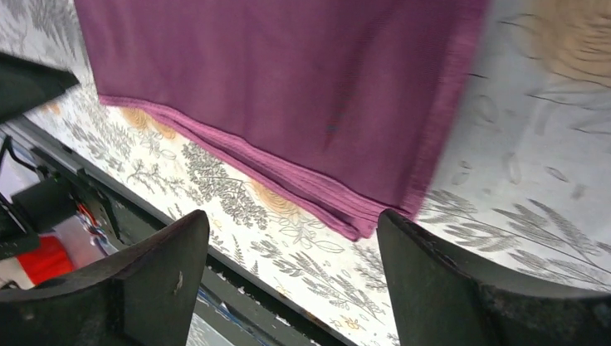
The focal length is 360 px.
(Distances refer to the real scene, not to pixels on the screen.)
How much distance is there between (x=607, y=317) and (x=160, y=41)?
0.23 metres

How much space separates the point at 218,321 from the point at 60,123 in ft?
0.95

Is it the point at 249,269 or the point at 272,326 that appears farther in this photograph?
the point at 272,326

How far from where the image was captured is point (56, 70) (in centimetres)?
25.9

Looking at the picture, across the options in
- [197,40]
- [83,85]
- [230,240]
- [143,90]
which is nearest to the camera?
[197,40]

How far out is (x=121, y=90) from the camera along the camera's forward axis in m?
0.25

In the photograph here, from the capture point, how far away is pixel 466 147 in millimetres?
140

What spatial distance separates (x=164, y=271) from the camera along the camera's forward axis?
0.10 metres

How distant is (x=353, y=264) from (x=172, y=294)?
5.20 inches

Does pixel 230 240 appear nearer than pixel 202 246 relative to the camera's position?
No

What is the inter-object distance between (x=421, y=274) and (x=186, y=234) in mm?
74

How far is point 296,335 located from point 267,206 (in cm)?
13.7

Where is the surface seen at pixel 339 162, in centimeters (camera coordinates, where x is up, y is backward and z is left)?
(0.5, -17.6, -1.7)

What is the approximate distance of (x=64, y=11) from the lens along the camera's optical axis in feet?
0.88

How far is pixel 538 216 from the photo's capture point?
137 millimetres

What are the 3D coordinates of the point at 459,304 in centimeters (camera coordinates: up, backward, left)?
(-2.8, -7.6, -3.2)

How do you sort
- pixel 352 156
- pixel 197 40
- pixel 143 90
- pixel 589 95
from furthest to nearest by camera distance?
1. pixel 143 90
2. pixel 197 40
3. pixel 352 156
4. pixel 589 95

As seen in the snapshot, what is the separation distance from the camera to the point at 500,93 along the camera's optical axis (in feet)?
0.41

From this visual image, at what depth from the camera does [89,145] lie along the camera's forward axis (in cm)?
37.8

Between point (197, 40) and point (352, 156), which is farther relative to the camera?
point (197, 40)

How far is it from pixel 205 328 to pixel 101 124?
275 mm

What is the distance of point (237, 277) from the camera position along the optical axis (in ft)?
1.07

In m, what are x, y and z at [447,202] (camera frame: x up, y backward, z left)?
(-0.013, -0.157, -0.061)
